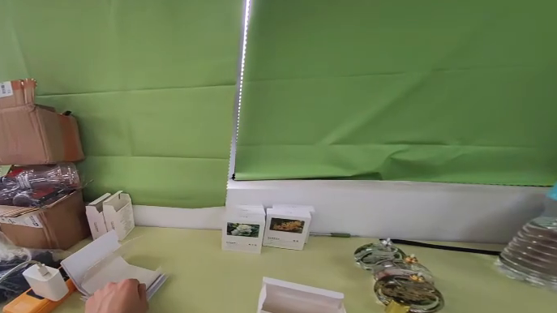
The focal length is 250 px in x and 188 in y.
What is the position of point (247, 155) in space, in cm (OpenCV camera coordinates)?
(-6.9, -0.4, 64.7)

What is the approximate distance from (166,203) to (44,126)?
0.345 meters

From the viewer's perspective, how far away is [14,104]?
369 mm

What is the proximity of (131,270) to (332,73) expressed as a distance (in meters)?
0.668

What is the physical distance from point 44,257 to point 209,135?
0.459 metres

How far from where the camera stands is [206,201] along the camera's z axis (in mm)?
554

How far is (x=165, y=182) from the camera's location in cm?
54.3

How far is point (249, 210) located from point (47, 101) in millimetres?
579

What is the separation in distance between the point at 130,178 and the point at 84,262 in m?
0.281

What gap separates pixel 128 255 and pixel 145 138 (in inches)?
13.55

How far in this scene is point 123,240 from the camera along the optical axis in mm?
464

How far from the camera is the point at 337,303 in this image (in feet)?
0.965

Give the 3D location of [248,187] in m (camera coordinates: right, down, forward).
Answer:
(-0.060, 0.093, 0.609)

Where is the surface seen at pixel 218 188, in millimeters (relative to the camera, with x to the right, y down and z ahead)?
(-118, 90, 555)

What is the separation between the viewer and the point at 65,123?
45.7 centimetres

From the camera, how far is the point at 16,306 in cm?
21.9

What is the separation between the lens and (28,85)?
1.231ft

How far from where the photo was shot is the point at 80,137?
50.2 cm
